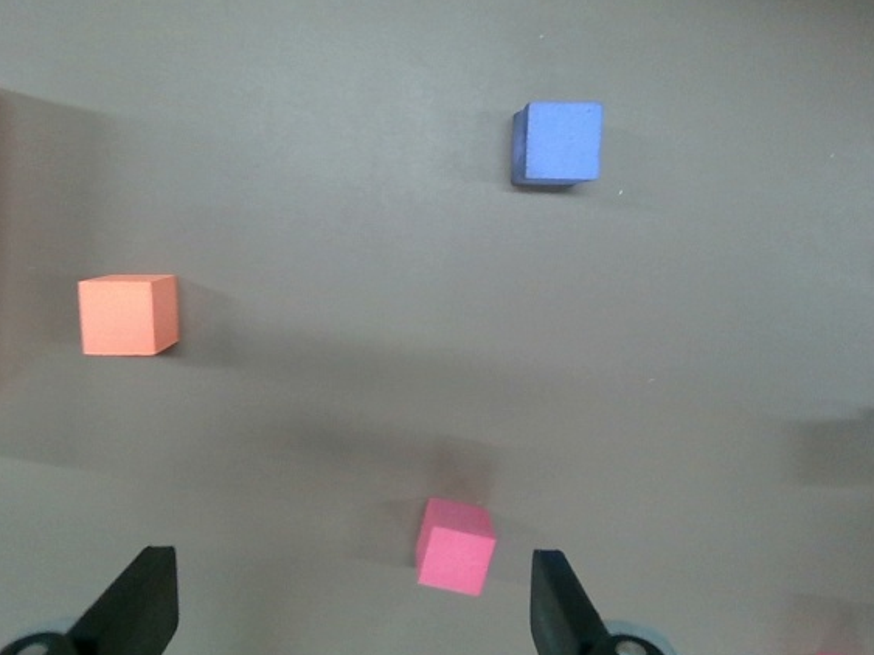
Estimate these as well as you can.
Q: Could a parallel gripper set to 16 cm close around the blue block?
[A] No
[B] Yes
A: B
